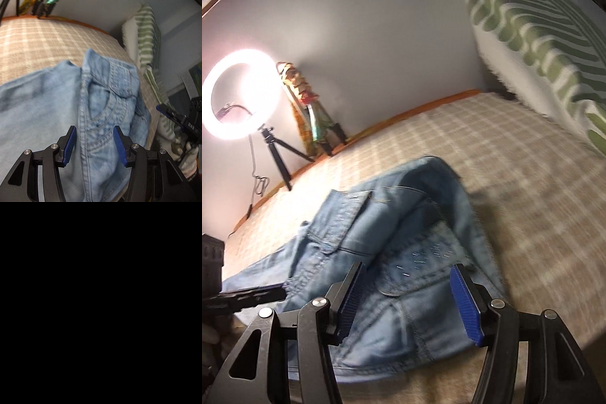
Seen from the camera, the surface at (x=62, y=164) lies at a depth of 6 centimeters.
From where the picture was taken, the light-blue denim pants at (x=34, y=112) is about 10 centimeters away.
From the camera's viewpoint, the closer of the surface at (x=173, y=79) and the surface at (x=96, y=28) is the surface at (x=96, y=28).
Looking through the camera, the surface at (x=87, y=167) is about 10 centimeters away.
The range from the camera to the surface at (x=72, y=132) is 10 centimeters.
The estimated depth of the surface at (x=22, y=137) from the camera is 8 centimeters.
From the viewpoint of this photo, the surface at (x=73, y=129) is 10 centimeters away.
The distance separating the surface at (x=87, y=167) and the surface at (x=22, y=137) is roughly 9 centimeters.
